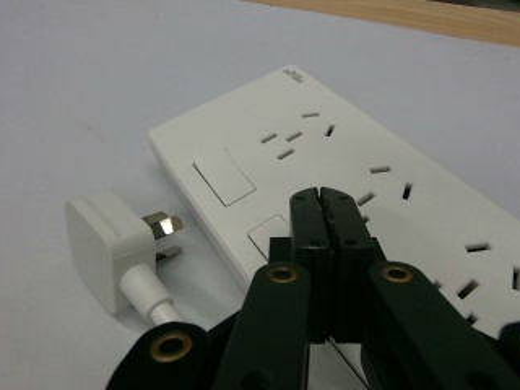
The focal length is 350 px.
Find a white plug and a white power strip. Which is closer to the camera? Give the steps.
White plug: at (112, 238), depth ~ 11.2 cm
White power strip: at (278, 140), depth ~ 15.1 cm
Depths: 11.2 < 15.1
Closer to the camera: white plug
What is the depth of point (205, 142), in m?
0.155
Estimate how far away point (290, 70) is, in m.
0.185
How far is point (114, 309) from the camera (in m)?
0.124
